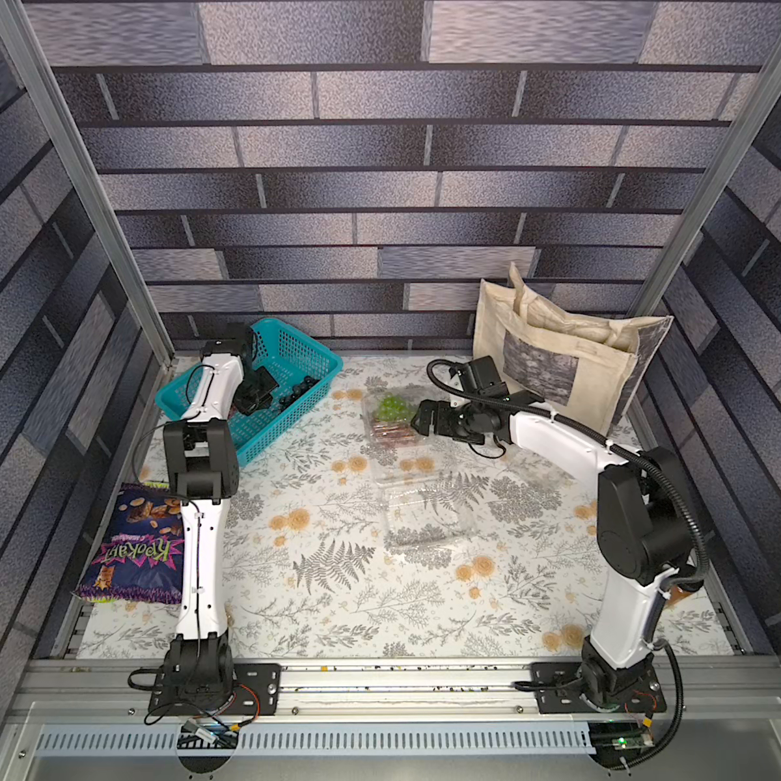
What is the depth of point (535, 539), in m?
0.92
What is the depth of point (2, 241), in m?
0.71
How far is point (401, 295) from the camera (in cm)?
114.8
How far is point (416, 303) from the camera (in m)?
1.17
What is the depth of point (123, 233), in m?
1.01
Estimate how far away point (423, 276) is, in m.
1.11
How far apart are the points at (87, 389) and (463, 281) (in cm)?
84.0
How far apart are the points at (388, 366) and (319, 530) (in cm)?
47.0
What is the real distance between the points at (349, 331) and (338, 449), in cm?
33.7
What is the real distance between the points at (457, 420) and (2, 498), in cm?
73.2
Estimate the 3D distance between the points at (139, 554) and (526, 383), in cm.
85.8
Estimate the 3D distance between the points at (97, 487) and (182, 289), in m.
0.48
